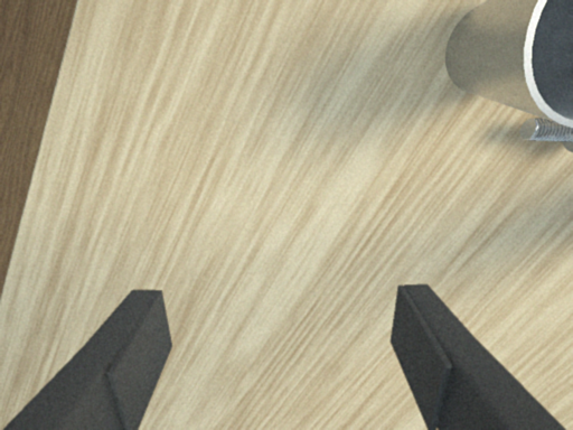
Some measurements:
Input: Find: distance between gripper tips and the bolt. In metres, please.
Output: 0.239 meters
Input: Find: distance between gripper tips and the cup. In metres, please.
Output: 0.158 meters
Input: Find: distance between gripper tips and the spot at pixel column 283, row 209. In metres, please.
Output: 0.169 meters
